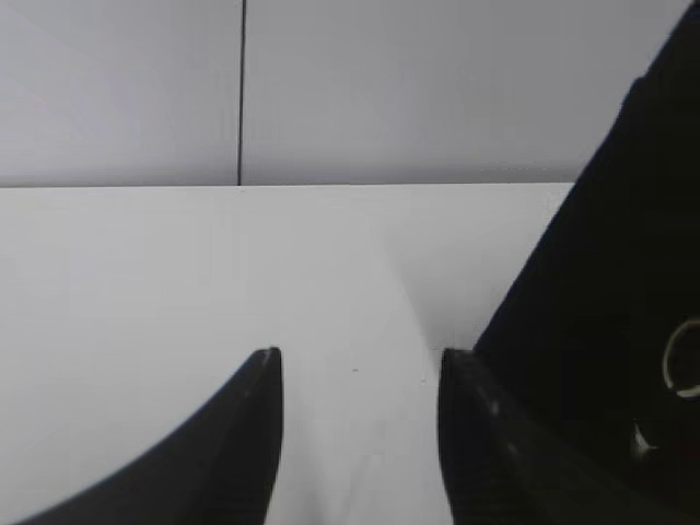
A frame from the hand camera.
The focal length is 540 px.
Which lies at the greater depth: pixel (382,410) or pixel (209,293)? Tell me briefly.
Answer:
Pixel (209,293), by depth.
Which sits further from the lens, pixel (372,364) or pixel (505,277)? Tell me briefly.
Answer:
I think pixel (505,277).
What distance separates pixel (230,410) from the camera? A rough figure will do. Tell me briefly.
Answer:
Maybe 9 centimetres.
Work out how far pixel (161,334) is from the camera's viewpoint. A rough figure will do. Tell me briefly.
Answer:
About 29 centimetres from the camera.
